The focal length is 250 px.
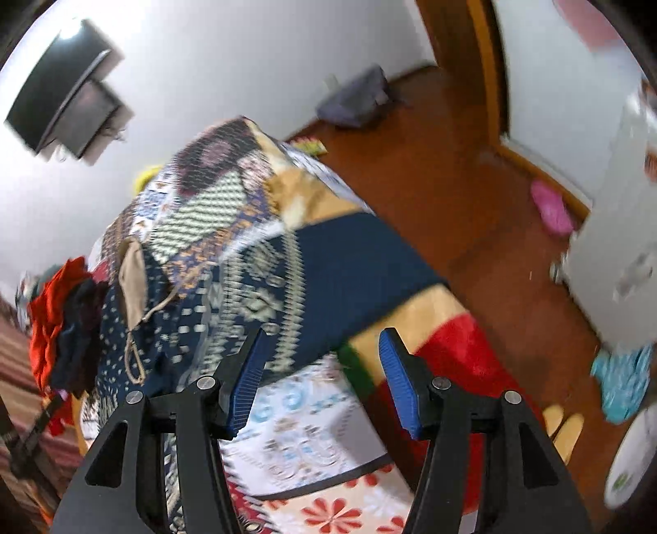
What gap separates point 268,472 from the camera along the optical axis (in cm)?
12.1

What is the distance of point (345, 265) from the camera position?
23.0 centimetres

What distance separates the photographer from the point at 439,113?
107.9cm

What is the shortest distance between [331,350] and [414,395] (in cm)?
10.8

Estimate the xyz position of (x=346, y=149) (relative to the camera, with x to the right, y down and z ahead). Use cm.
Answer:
(13.9, -65.6, 123.3)

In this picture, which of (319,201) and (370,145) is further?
(370,145)

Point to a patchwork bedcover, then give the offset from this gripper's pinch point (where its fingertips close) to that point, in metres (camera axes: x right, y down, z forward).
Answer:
(304, 431), offset (-0.011, 0.064, 0.008)

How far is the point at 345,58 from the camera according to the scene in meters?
1.155

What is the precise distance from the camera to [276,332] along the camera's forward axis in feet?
0.656

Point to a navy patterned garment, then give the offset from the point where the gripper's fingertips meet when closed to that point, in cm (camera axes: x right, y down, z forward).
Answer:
(263, 283), offset (-5.5, -2.6, 10.5)

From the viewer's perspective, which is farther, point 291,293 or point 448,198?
point 448,198

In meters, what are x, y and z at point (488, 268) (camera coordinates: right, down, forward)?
(0.520, -0.013, 0.658)

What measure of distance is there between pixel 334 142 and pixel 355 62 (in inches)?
24.50

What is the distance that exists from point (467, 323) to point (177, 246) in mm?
513

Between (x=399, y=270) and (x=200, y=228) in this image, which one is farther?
(x=200, y=228)

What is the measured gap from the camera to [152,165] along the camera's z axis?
3.794ft

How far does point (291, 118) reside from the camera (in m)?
1.346

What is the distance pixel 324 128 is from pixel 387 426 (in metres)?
1.656

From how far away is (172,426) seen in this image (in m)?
0.060
